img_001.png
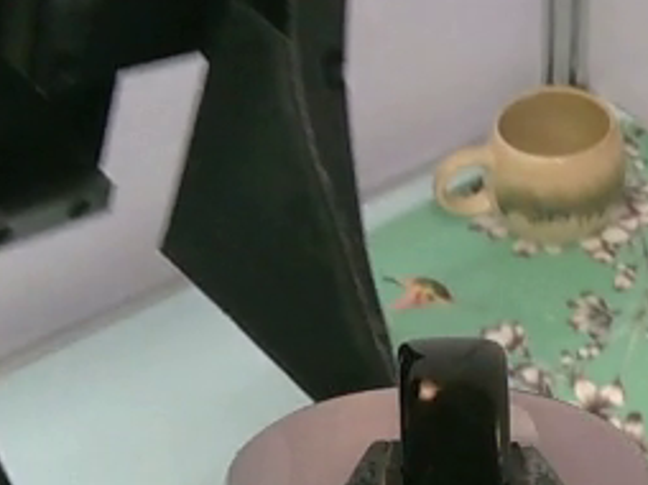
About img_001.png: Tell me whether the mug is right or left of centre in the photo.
Right.

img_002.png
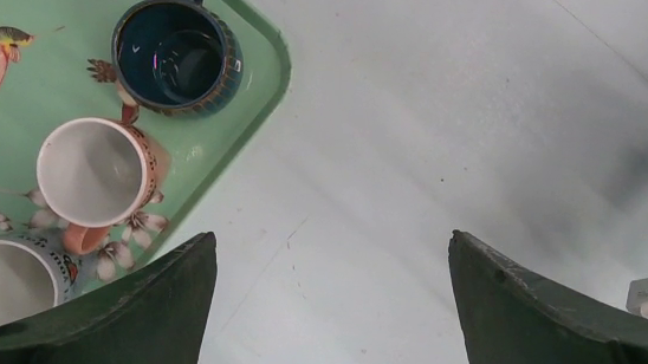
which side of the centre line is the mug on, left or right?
Left.

